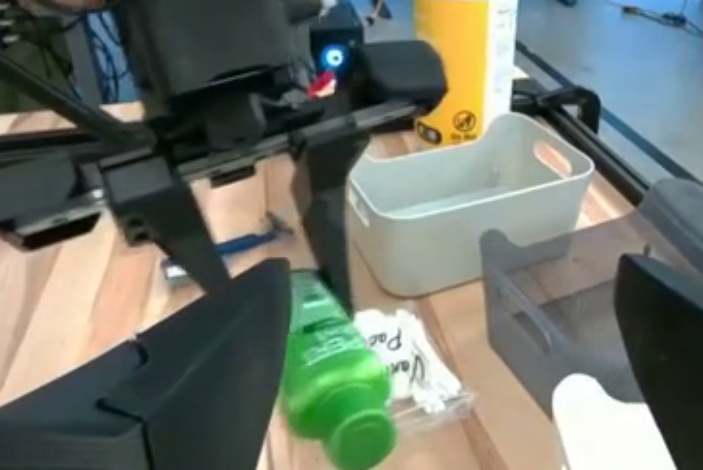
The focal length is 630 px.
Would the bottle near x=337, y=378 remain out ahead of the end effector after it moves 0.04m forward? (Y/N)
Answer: Y
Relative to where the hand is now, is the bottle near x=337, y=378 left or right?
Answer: left
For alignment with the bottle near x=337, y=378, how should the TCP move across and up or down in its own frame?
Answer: left: 0.033m, down: 0.071m
